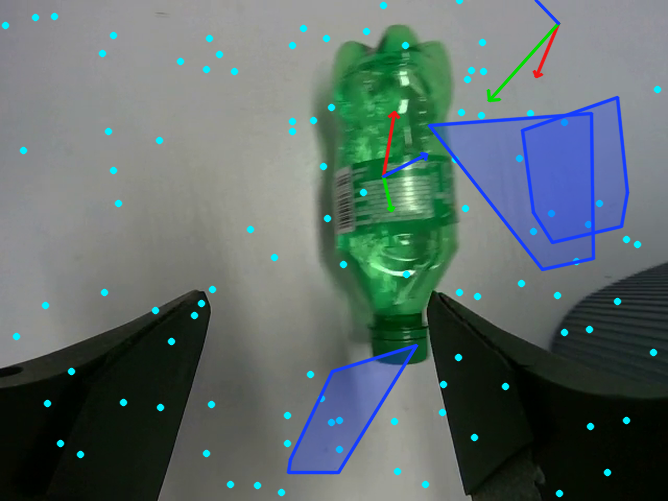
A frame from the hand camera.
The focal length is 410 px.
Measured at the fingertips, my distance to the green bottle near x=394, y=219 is 5.7 cm.
